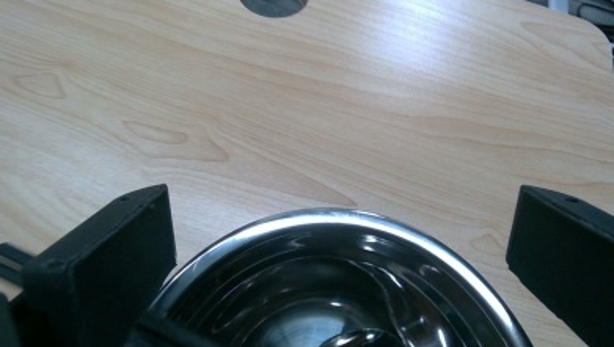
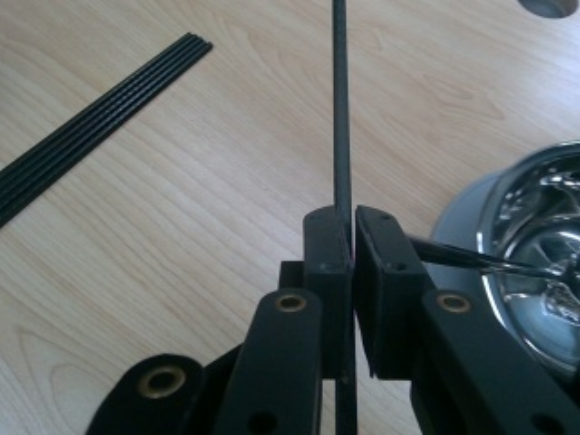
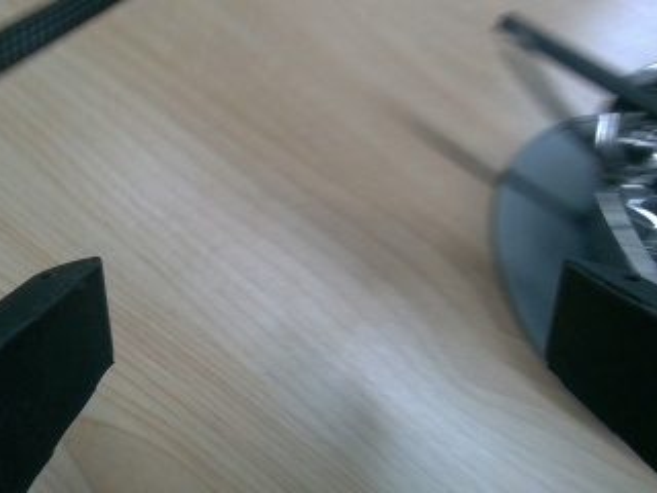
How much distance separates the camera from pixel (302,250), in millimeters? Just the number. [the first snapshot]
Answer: 126
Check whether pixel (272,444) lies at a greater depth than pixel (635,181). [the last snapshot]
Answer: no
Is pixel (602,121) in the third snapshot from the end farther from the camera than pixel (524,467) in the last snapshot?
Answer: yes
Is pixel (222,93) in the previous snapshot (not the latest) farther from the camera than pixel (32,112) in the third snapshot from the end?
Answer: yes
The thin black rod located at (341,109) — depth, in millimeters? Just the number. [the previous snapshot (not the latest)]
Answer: 117
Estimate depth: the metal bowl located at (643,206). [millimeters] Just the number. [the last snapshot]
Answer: 191
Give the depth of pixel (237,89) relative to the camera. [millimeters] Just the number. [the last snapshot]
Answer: 205
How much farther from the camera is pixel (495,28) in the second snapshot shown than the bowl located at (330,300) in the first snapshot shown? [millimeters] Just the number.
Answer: 149
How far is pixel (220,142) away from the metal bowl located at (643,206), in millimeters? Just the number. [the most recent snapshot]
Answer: 175
